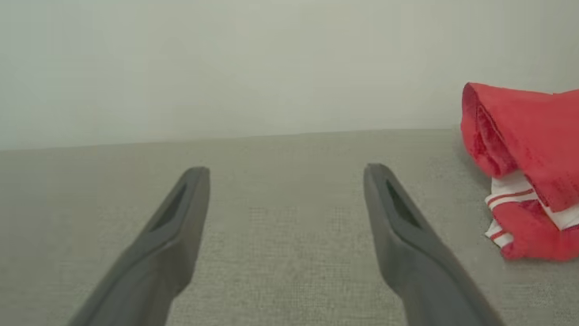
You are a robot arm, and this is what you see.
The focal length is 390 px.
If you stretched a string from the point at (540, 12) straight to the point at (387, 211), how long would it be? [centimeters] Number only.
56

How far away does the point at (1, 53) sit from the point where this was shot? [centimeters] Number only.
64

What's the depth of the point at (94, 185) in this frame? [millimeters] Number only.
365

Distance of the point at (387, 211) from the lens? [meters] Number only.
0.09

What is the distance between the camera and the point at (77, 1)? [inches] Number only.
23

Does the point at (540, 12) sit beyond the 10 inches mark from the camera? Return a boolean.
true

